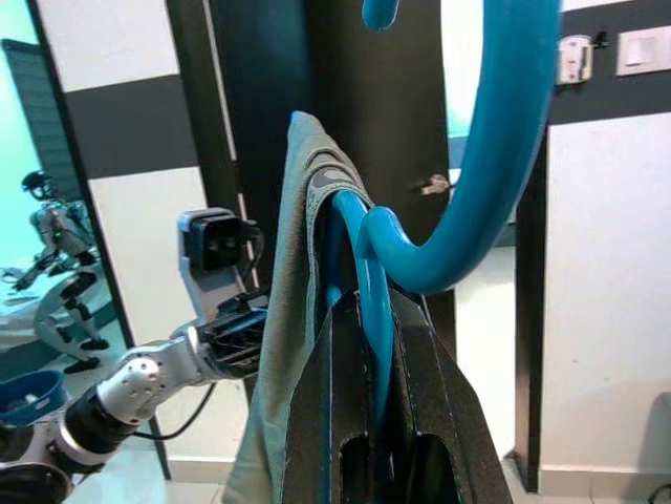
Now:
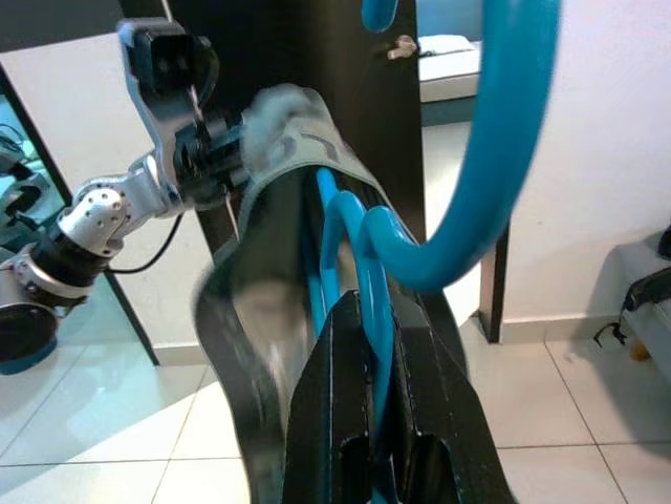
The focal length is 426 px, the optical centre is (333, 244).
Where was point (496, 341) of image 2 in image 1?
[534, 491]
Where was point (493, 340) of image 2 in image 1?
[531, 489]
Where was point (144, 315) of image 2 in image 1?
[166, 423]
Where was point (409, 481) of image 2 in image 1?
on the gripper
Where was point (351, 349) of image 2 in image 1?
on the gripper
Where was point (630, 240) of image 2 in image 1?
out of view
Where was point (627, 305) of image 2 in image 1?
out of view
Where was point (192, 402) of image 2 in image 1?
out of view
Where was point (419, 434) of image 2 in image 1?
on the gripper
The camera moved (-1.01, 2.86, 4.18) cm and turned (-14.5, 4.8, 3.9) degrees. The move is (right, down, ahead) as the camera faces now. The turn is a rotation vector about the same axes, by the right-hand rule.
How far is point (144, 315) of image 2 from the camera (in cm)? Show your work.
Same point in image 1: (166, 423)
Lens distortion: small
Without the rotation = (166, 423) rotated by (14.5, -4.8, -3.9) degrees = (146, 321)
Shift in y = 321 - 315 = 6 px, too small to triangulate
Depth by eye ≈ 127.8 cm
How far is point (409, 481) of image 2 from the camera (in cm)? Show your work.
Same point in image 1: it moves with the camera, so can't triangulate
Depth by eye ≈ 6.6 cm
